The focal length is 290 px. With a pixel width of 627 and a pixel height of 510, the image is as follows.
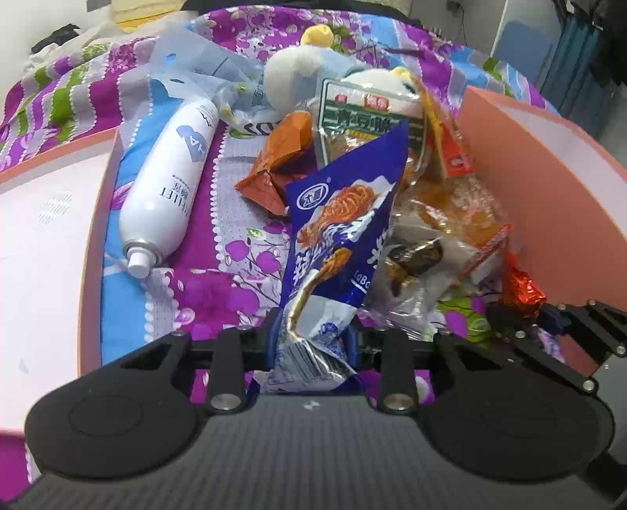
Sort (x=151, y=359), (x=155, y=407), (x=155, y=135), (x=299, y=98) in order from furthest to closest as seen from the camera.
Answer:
(x=155, y=135) > (x=299, y=98) > (x=151, y=359) > (x=155, y=407)

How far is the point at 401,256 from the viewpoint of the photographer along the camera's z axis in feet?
0.62

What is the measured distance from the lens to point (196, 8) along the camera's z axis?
0.59 metres

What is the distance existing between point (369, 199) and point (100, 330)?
207mm

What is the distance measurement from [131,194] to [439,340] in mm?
229

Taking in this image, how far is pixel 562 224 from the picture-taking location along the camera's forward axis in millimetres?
191

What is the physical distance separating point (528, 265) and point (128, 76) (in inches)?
23.92

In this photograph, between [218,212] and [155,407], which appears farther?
[218,212]

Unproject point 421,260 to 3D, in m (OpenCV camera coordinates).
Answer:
(0.074, 0.010, 0.192)

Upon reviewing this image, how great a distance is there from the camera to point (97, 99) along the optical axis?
34.9 cm

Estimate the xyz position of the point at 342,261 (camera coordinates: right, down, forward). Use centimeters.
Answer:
(1.3, 0.6, 12.2)

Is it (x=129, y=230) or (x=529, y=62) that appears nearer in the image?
(x=129, y=230)

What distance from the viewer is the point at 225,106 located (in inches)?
12.78

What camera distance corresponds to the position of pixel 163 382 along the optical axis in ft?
0.20

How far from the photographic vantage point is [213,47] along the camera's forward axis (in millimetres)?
320

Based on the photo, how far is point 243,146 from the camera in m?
0.33

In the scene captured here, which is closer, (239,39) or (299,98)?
(299,98)

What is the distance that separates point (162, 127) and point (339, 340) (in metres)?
0.37

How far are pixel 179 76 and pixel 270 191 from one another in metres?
0.23

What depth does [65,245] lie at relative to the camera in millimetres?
207

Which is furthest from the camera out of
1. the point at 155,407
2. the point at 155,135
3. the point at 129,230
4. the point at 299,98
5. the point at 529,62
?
the point at 529,62

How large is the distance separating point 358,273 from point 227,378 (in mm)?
78

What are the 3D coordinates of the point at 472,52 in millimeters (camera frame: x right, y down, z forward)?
(402, -487, 536)
